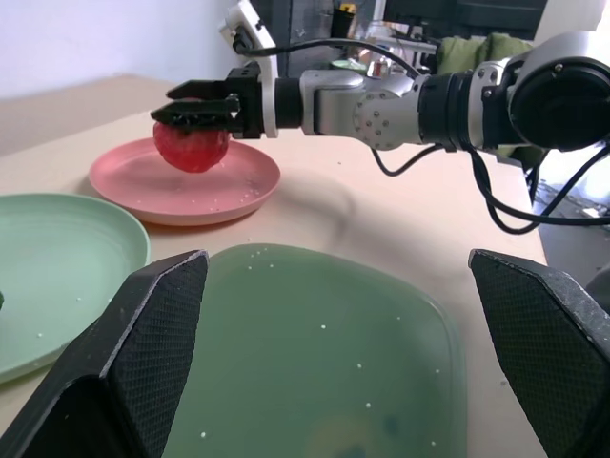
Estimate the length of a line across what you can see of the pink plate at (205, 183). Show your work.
Physical size ≈ 18.4 cm
Edges: (89, 179), (275, 186)
Size in the image = √((275 - 89)² + (186 - 179)²) = 186 px
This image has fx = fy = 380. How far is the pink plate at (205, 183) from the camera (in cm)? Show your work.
Distance from the camera = focal length · physical size / size in the image = 380 · 18.4 / 186 = 37.6 cm
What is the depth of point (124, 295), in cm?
7.0
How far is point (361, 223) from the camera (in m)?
0.394
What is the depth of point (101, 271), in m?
0.283
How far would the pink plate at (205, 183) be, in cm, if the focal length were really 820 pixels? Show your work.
Distance from the camera = focal length · physical size / size in the image = 820 · 18.4 / 186 = 81.1 cm
